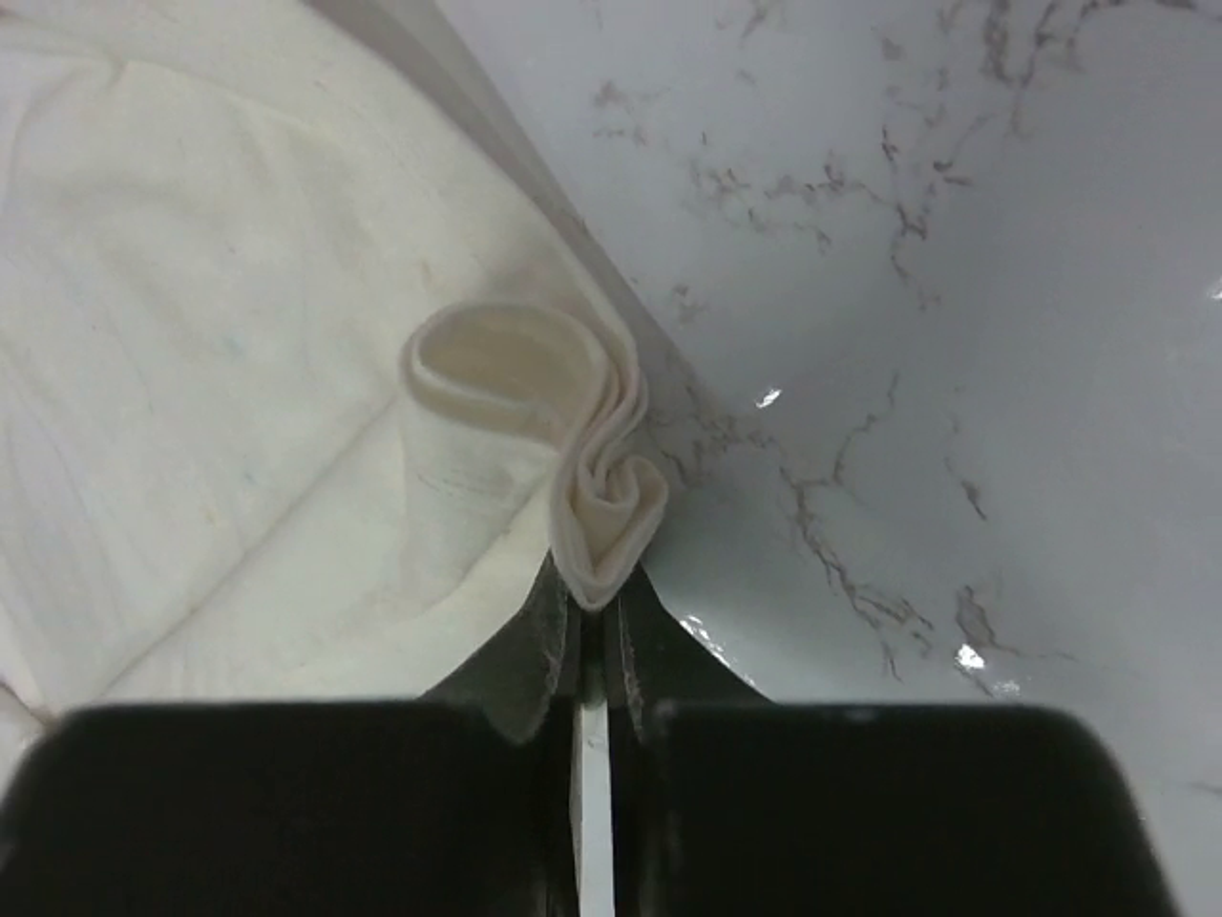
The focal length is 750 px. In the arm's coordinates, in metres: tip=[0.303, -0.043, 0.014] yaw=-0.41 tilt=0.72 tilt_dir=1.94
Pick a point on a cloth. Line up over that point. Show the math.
Cloth: at (264, 497)
Going straight down, the gripper lands at: (610, 554)
Gap right in the picture ≈ -0.114 m
Gap up in the picture ≈ -0.013 m, ignoring height (the point only appears above the landing spot because of the viewpoint)
Picture right, in the arm's axes = (cos(yaw), sin(yaw)) = (cos(-0.41), sin(-0.41)) = (0.917, -0.399)
Picture up, in the arm's axes = (-sin(yaw), cos(yaw)) = (0.399, 0.917)
Move = gap right * picture right + gap up * picture up = -0.114 * (0.917, -0.399) + (-0.013) * (0.399, 0.917) = (-0.110, 0.034) m
New position = tip + move = (0.303, -0.043) + (-0.110, 0.034) = (0.193, -0.009) m
Distance to move = sqrt((-0.110)^2 + 0.034^2) = 0.115 m
Already lined up (within 0.02 m)? 0.115 >= 0.02, so no
